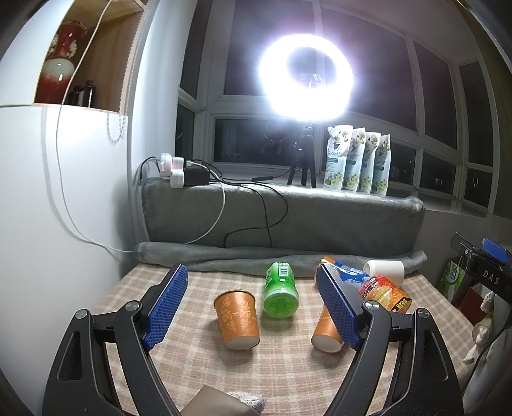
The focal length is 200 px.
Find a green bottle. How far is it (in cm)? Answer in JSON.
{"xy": [280, 291], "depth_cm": 31.3}
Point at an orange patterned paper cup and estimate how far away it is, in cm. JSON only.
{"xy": [237, 320], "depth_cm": 25.6}
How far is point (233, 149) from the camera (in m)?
1.215
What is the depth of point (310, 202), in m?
0.458
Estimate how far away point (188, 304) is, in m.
0.342
